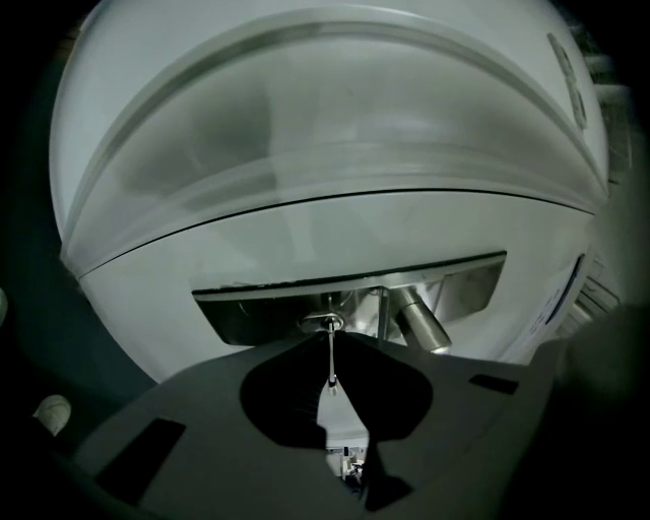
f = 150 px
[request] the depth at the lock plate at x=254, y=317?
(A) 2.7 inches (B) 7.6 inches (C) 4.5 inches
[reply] (C)
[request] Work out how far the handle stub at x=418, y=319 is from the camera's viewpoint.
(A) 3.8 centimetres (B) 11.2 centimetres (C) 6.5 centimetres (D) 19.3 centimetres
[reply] (B)
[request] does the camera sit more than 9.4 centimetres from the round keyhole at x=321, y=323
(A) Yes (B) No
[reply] (A)
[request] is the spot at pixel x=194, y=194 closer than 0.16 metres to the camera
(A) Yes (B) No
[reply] (A)
